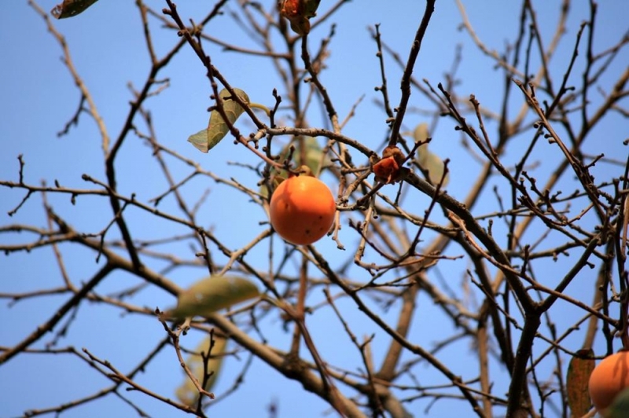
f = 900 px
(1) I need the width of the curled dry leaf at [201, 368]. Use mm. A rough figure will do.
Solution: 35mm
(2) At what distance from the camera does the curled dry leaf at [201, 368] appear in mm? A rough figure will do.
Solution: 887mm
